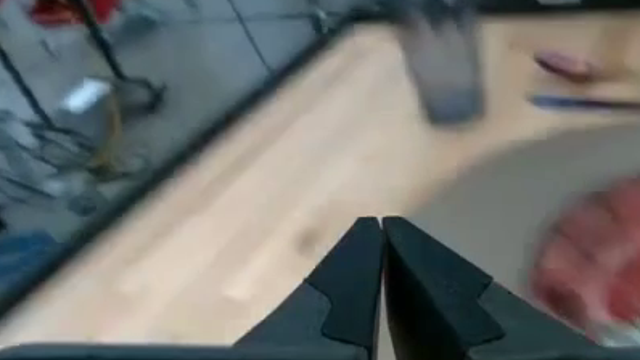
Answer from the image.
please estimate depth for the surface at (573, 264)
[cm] 31.8 cm
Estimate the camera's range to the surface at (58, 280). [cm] 50.0 cm
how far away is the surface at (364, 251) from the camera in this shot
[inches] 3.4 in
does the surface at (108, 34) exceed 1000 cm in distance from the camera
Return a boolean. False
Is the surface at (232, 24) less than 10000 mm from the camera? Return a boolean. True
